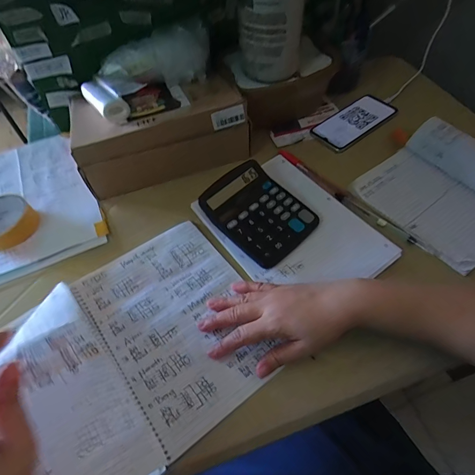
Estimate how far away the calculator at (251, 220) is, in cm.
48.5
